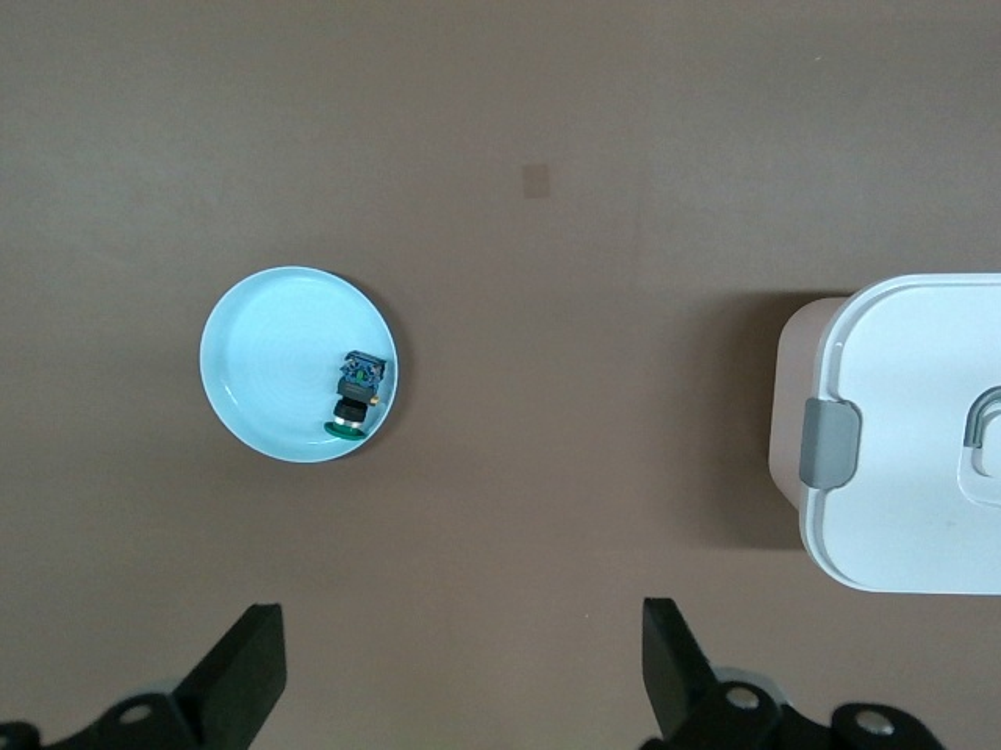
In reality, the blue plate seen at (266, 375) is 186 mm wide.
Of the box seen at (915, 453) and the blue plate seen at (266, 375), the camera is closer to the box.
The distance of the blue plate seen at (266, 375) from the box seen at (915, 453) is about 547 mm.
